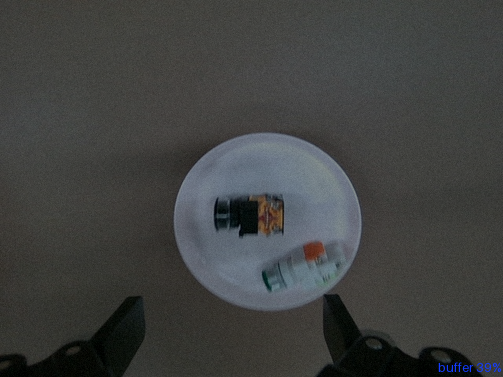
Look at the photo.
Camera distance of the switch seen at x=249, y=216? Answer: 11.3 inches
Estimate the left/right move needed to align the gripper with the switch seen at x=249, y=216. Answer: right by 0.3 inches
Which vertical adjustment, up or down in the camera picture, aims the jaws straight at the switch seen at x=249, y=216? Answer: up
